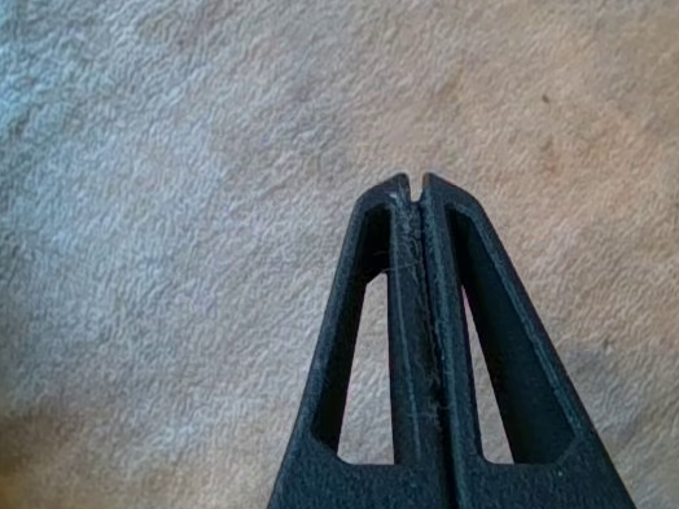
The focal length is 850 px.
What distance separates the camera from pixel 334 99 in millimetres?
642

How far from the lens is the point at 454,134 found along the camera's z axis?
642mm

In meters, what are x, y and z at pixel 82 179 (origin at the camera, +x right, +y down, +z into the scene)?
(-0.195, -0.057, 0.639)

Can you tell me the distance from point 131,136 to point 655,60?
1.326 ft

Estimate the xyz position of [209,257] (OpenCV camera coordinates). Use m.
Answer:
(-0.099, 0.002, 0.638)

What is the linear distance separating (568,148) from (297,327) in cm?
24.7

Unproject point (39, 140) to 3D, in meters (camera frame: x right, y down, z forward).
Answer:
(-0.228, -0.086, 0.639)

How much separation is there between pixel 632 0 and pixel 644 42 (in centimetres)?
3.3

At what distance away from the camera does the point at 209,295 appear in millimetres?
638

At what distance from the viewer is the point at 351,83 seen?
0.642m

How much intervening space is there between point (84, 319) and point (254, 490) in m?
0.181

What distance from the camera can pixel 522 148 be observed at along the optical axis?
2.107 feet

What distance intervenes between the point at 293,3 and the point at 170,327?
263 mm

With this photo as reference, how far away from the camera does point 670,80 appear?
2.115 feet

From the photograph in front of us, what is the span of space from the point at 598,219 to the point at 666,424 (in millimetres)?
164

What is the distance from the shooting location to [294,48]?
0.642 meters

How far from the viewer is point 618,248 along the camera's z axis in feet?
2.104

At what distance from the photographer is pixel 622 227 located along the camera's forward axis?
64.2 centimetres
